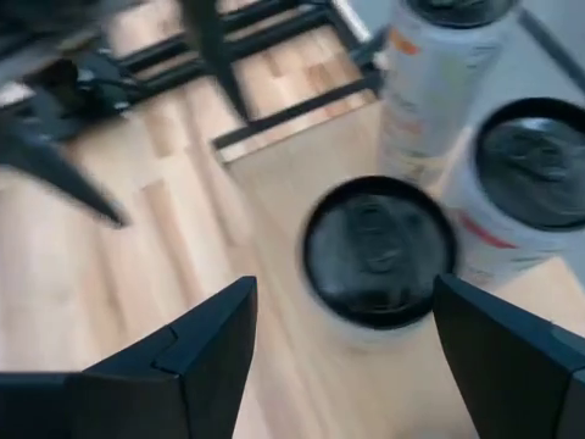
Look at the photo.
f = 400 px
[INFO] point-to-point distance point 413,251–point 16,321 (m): 0.51
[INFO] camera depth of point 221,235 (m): 0.48
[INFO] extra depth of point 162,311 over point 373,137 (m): 0.13
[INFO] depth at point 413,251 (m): 0.13
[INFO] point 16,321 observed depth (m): 0.47
